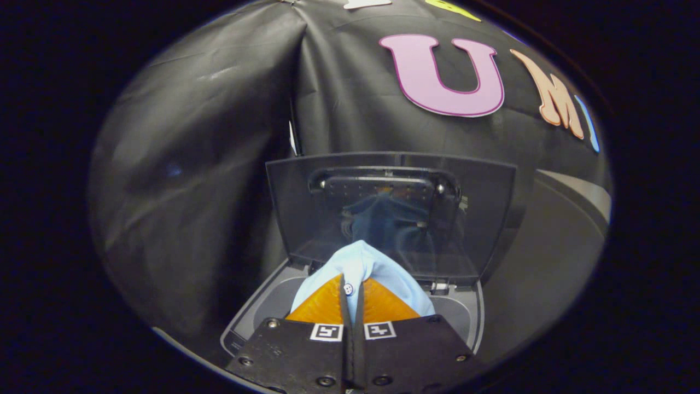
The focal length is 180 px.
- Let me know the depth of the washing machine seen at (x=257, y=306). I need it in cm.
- Roughly 20.3 cm.
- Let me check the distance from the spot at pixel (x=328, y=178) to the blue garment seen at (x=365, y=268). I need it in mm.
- My estimate is 138 mm.
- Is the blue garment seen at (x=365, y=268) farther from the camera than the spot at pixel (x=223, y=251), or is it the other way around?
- Probably the spot at pixel (x=223, y=251).
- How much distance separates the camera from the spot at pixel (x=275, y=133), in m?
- It's 0.356 m away.
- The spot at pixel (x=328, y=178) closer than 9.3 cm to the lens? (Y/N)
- N.
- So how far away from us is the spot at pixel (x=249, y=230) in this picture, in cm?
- That's 32.5 cm.
